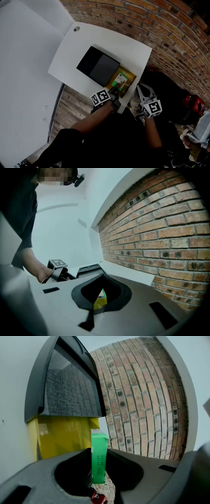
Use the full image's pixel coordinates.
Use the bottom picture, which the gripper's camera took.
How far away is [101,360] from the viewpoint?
0.428m

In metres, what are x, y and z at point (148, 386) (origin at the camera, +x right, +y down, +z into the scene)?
(0.325, -0.234, 0.395)

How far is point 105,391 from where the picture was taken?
0.470 m

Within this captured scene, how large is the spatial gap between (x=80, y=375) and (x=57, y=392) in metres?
0.099

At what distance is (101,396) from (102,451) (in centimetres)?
19.2

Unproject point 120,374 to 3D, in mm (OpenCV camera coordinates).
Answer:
(125, -341, 423)

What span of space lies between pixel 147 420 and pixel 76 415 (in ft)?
1.609

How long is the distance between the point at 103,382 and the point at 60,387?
1.518 feet

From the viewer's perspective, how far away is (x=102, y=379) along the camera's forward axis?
0.458 meters

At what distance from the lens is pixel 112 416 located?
0.490m

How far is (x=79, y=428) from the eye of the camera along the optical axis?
7.35 inches

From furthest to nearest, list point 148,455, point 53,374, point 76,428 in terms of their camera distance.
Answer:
point 148,455, point 76,428, point 53,374

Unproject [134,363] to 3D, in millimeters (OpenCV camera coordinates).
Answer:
(242, -426, 382)

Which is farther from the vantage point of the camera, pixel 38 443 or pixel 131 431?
pixel 131 431

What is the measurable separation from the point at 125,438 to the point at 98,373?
56.6 cm

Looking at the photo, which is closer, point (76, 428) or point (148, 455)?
point (76, 428)

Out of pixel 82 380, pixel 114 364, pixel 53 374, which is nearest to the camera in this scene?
pixel 53 374

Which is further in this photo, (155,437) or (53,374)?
(155,437)

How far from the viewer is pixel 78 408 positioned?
0.354ft

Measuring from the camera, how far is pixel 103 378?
1.491 feet

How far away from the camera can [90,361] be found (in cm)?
18.3

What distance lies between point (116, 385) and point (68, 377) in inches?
16.76

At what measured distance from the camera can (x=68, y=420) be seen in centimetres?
14.5
